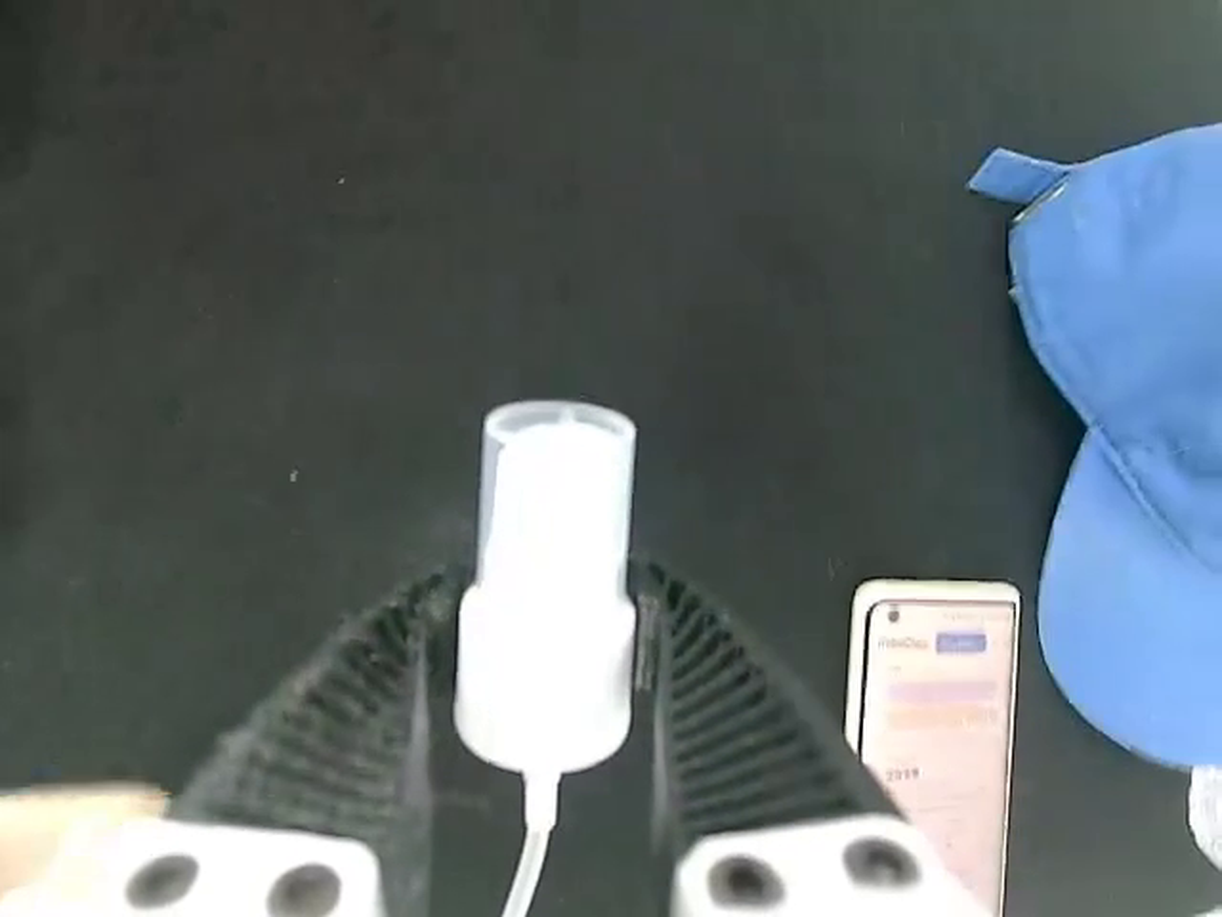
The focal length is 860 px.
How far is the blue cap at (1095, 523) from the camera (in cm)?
33.9
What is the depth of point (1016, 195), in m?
0.340
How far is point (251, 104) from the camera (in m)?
0.235
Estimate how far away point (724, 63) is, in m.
0.292
